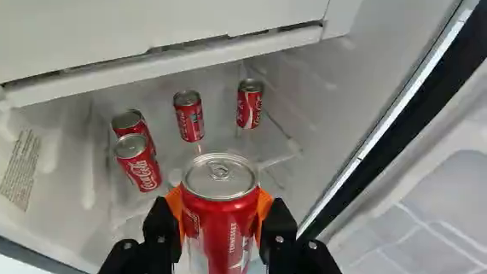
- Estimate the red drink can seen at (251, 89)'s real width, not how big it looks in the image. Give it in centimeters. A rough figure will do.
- 5 cm
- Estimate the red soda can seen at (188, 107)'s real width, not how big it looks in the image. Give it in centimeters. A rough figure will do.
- 5 cm
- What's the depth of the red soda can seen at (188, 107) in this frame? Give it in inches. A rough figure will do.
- 16 in
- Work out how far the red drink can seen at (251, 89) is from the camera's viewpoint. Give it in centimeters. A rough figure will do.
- 43 cm
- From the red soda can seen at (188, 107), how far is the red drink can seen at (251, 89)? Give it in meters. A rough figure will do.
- 0.14 m
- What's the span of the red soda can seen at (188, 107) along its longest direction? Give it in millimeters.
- 109 mm
